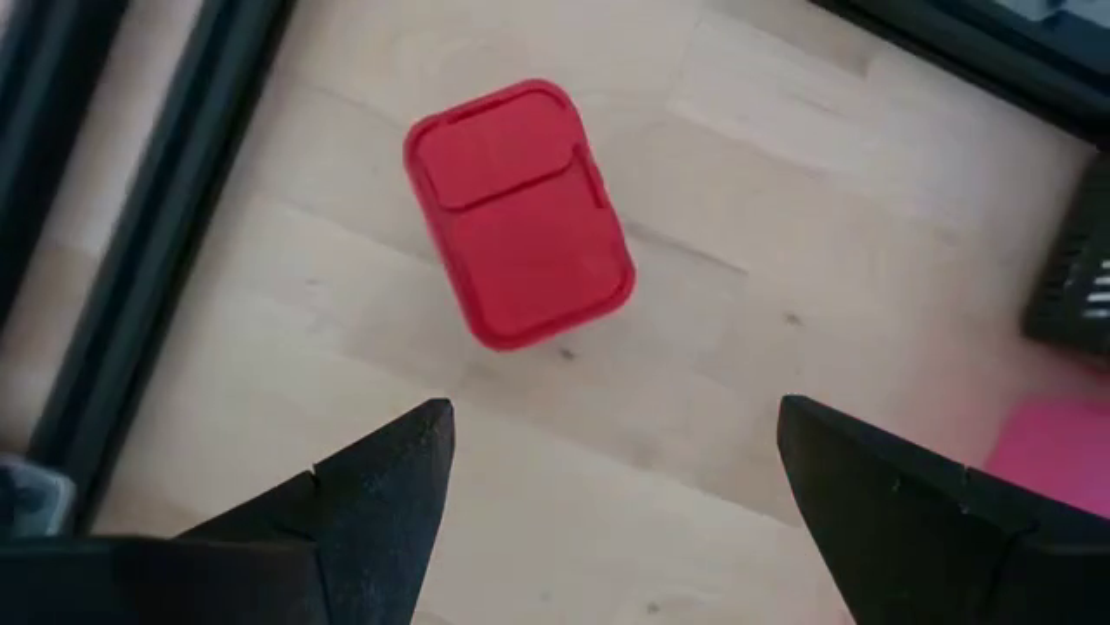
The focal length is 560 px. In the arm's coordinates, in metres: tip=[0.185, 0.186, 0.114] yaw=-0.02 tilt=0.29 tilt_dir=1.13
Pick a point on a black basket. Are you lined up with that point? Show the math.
Black basket: pixel (1065, 322)
Going straight down, the gripper lands at: (549, 339)
Error right in the picture ≈ 0.218 m
Error up in the picture ≈ 0.004 m
Picture right, in the arm's axes = (cos(yaw), sin(yaw)) = (cos(-0.02), sin(-0.02)) = (1.000, -0.020)
Picture up, in the arm's axes = (-sin(yaw), cos(yaw)) = (0.020, 1.000)
Move = error right · picture right + error up · picture up = 0.218 · (1.000, -0.020) + 0.004 · (0.020, 1.000) = (0.218, 0.000) m
New position = tip + move = (0.185, 0.186) + (0.218, 0.000) = (0.403, 0.186) m
Distance to move = √(0.218² + 0.000²) = 0.218 m
Lined up (within 0.02 m)? 0.218 ≥ 0.02, so no
